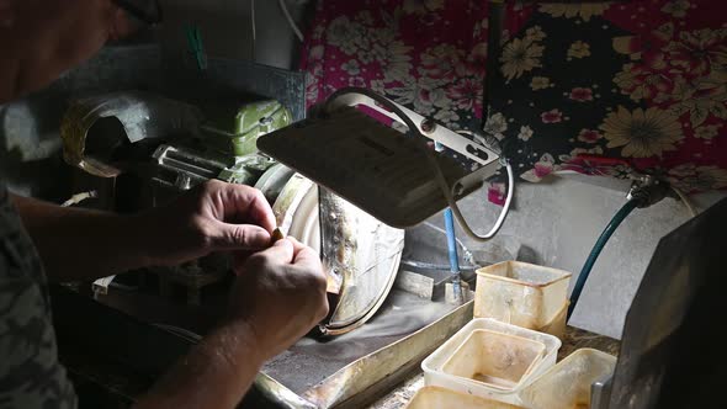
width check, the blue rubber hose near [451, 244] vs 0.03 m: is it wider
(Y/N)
N.
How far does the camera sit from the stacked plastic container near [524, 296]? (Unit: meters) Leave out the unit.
1.25
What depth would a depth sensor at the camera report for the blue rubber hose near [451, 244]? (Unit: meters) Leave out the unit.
1.34
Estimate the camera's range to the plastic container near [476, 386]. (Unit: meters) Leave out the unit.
1.10
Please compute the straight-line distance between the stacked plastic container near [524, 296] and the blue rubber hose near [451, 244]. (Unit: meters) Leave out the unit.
0.14
